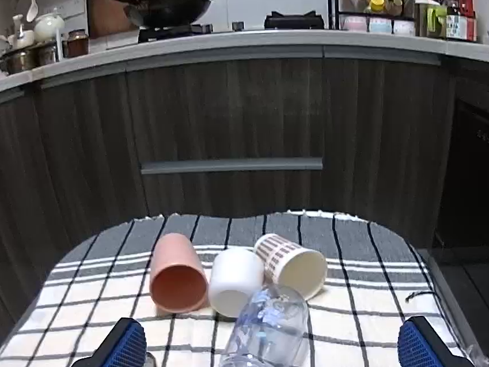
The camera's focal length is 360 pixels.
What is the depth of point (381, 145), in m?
1.06
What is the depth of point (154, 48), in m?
0.92
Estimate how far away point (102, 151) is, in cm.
109.9
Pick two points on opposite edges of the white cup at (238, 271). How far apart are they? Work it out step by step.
True size ≈ 8.4 cm
Endpoints: (211, 305), (254, 253)
Size in the image = sqrt((254 - 211)^2 + (305 - 253)^2) = 67 px
